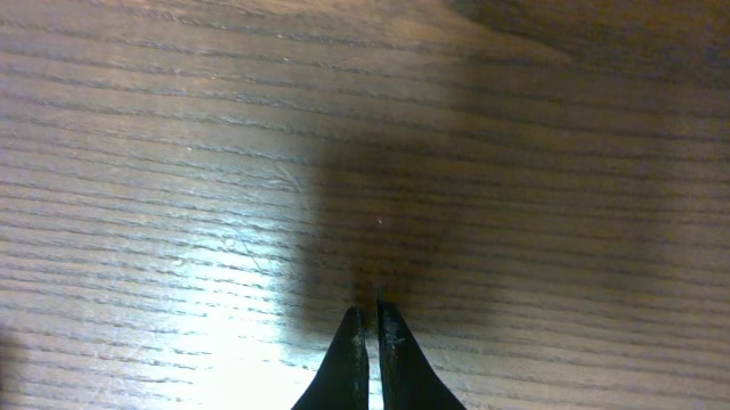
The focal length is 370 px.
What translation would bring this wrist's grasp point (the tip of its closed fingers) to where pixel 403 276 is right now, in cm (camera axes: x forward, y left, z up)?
(0.2, -1.1, 1.6)

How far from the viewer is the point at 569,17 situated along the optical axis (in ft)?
0.28

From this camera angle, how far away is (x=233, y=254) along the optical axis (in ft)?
0.32

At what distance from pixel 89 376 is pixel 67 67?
0.08 metres

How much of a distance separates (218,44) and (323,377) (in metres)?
0.08

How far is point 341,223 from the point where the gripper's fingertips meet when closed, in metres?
0.03

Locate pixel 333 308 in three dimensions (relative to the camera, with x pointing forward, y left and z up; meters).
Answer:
(0.099, 0.007, -0.028)

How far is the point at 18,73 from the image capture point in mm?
90

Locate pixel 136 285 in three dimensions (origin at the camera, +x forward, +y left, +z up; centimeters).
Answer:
(9.8, 6.0, -2.2)

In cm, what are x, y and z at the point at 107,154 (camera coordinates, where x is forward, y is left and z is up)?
(9.3, 6.5, 1.3)

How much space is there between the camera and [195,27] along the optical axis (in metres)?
0.09

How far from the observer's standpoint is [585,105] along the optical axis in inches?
3.54

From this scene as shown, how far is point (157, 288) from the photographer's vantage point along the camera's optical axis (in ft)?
0.32

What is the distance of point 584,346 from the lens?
3.93 inches

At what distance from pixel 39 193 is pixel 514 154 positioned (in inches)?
4.81

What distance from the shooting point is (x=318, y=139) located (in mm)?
92

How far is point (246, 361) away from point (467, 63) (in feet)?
0.32

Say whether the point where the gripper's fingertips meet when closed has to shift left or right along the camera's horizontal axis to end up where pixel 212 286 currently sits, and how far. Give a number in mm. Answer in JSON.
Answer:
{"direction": "left", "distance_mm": 39}

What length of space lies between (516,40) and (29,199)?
129 mm

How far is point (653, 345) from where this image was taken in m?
0.10
